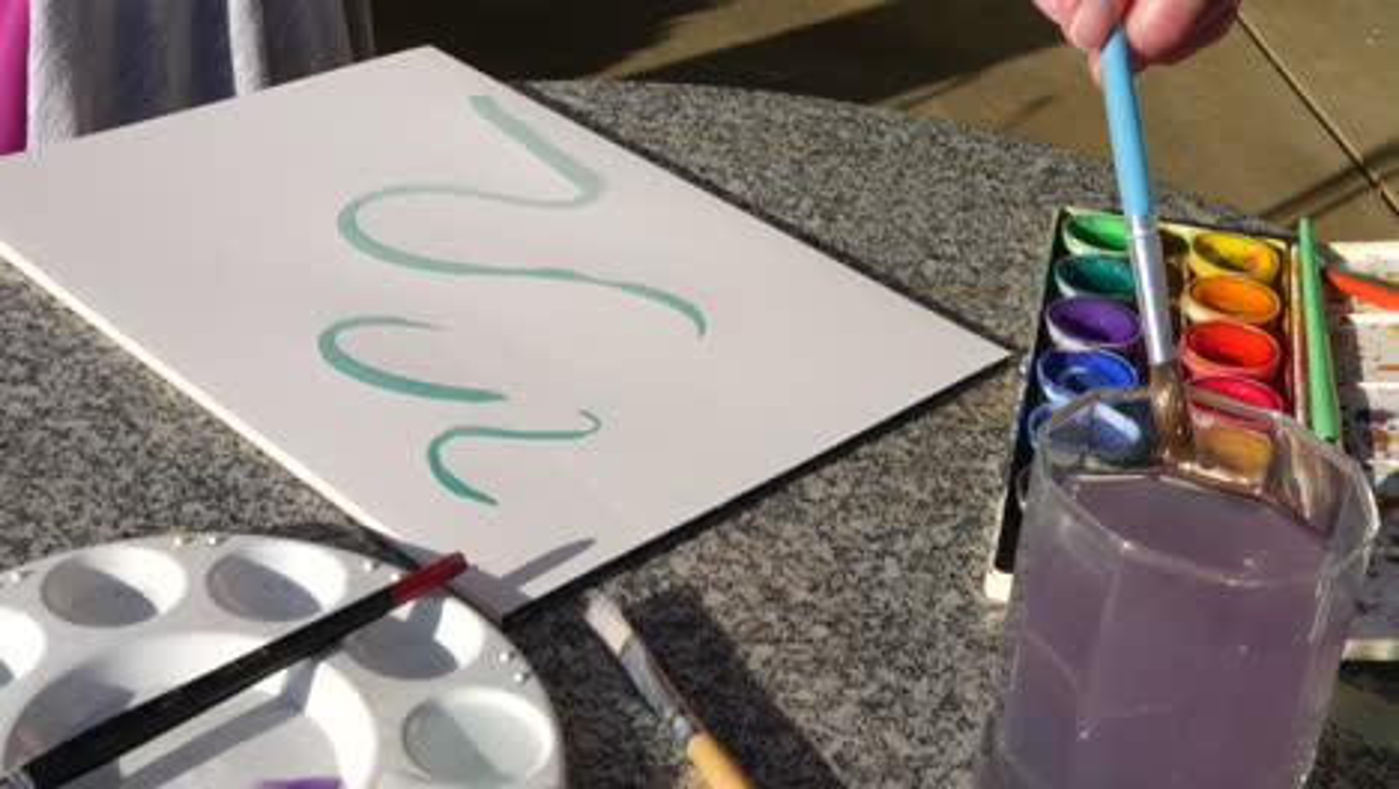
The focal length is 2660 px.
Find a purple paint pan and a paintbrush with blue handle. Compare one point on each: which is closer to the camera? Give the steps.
Purple paint pan: pixel (1092, 324), depth ≈ 83.5 cm
Paintbrush with blue handle: pixel (1146, 255), depth ≈ 73.6 cm
Depths: 73.6 < 83.5
Answer: paintbrush with blue handle
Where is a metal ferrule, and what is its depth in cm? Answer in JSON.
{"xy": [1152, 288], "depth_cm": 73.5}
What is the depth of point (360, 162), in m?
0.923
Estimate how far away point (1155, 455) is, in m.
0.691
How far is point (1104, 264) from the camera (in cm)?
86.2
